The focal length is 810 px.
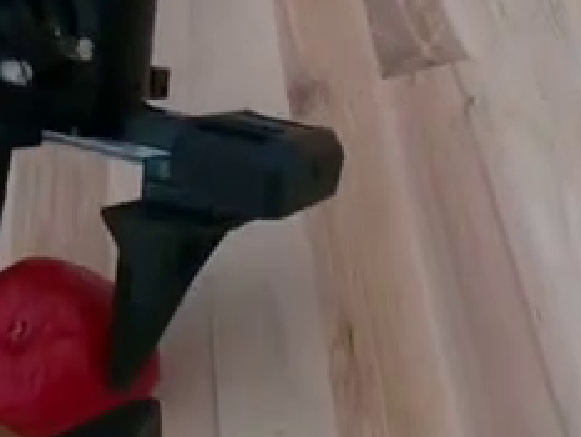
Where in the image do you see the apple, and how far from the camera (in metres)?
(38,348), 0.278 metres

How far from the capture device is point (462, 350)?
291mm

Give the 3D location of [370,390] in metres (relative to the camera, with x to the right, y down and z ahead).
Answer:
(0.030, 0.063, 0.292)

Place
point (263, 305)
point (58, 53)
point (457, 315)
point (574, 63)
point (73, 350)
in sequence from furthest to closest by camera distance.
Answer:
1. point (574, 63)
2. point (263, 305)
3. point (457, 315)
4. point (73, 350)
5. point (58, 53)

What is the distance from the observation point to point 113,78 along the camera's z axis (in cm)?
24.9

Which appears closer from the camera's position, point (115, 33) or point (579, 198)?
point (115, 33)

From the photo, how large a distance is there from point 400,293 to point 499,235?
4.5 cm

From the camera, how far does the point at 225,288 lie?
333mm

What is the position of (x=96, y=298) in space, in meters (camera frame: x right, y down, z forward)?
(-0.067, 0.028, 0.289)

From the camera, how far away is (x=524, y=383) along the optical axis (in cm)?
27.8

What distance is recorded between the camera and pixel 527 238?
0.309 meters

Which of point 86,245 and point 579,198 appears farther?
point 86,245

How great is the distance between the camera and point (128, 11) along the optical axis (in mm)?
247

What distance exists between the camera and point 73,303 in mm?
285

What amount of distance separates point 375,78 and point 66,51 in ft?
0.570

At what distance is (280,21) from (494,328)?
19.6 cm

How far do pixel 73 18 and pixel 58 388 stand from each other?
119 mm

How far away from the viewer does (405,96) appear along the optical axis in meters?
0.363
